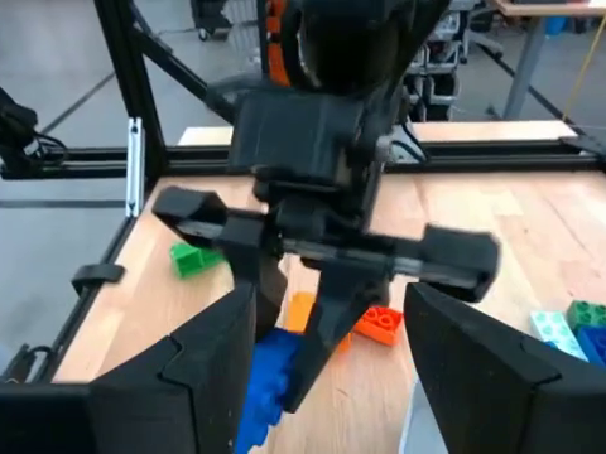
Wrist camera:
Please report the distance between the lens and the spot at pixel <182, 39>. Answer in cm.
about 385.4 centimeters
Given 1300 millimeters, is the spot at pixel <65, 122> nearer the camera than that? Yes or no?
no
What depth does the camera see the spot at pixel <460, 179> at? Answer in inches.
about 25.7 inches
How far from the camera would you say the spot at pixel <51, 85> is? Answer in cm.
about 309.8 centimeters
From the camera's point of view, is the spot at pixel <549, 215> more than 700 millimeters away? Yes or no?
no
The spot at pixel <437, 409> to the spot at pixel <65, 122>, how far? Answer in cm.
about 322.4 centimeters
